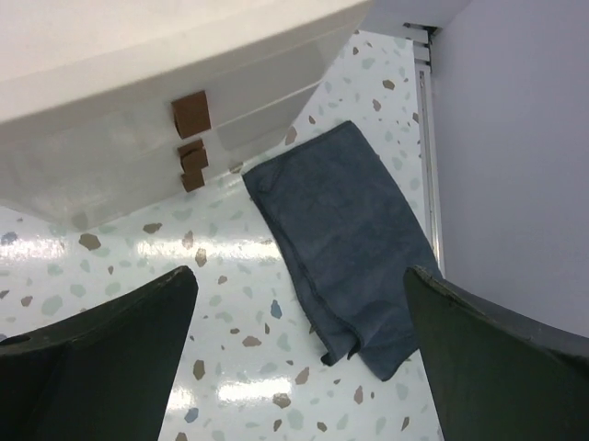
Question: Any side wall in view?
Answer: yes

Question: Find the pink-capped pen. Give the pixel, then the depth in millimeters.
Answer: pink-capped pen not found

Question: Give a pixel on a dark cloth, and its distance along the optical axis in millimeters.
Answer: x=340, y=239, 430 mm

